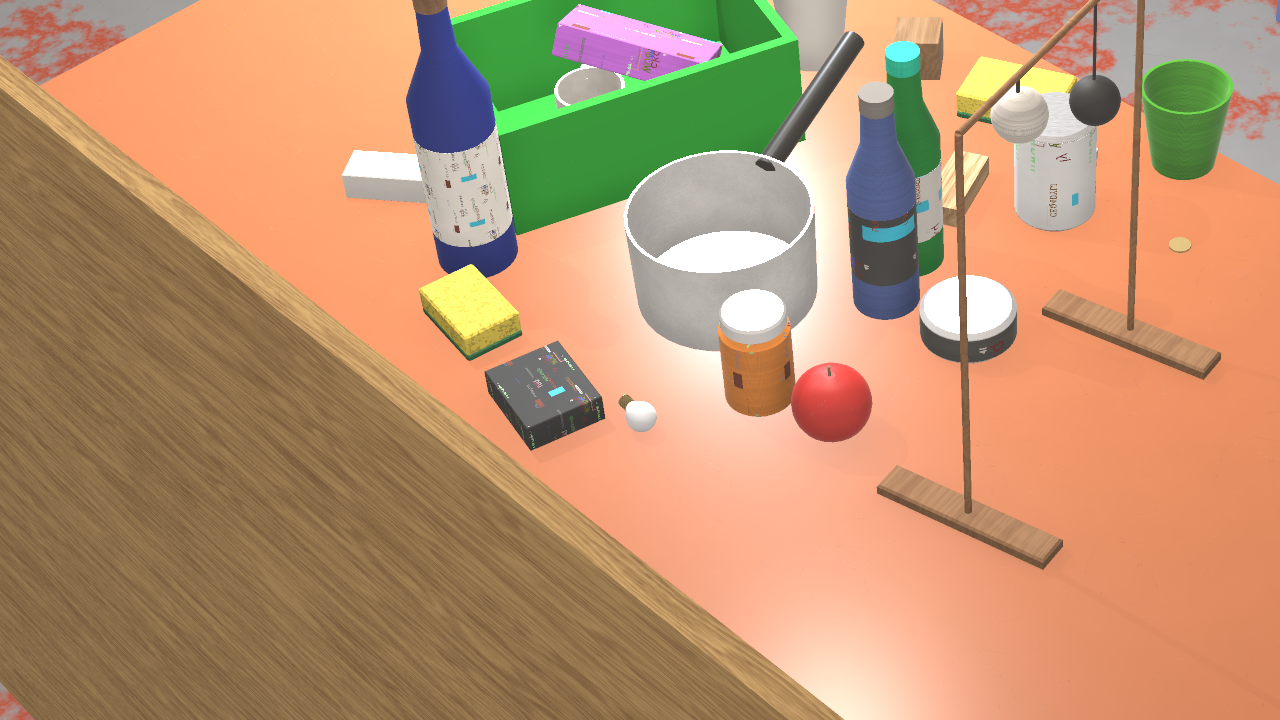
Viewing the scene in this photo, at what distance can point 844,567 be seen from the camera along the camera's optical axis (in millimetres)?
2098

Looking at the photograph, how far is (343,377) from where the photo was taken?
156.0 centimetres

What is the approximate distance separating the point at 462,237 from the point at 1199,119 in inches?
26.76

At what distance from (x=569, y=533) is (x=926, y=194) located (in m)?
0.944

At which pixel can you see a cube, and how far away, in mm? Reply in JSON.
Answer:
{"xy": [926, 40], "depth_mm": 2536}

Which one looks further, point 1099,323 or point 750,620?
point 1099,323

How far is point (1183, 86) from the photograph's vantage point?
241.5 cm

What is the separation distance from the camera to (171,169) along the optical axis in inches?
101.74

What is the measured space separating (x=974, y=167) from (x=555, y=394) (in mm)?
474

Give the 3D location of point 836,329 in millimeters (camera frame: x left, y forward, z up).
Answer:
(-175, 2309, 27)

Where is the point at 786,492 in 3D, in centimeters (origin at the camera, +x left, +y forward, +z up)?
(-12.3, 216.7, -11.1)

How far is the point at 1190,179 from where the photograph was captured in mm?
2409

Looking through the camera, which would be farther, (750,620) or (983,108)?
(750,620)

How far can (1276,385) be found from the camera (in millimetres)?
2199

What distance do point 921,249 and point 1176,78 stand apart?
0.307 m

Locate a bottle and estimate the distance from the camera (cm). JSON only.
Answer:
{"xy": [458, 151], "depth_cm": 230.9}

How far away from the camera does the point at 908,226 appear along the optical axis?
2.249 meters

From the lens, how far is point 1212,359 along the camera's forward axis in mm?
2214
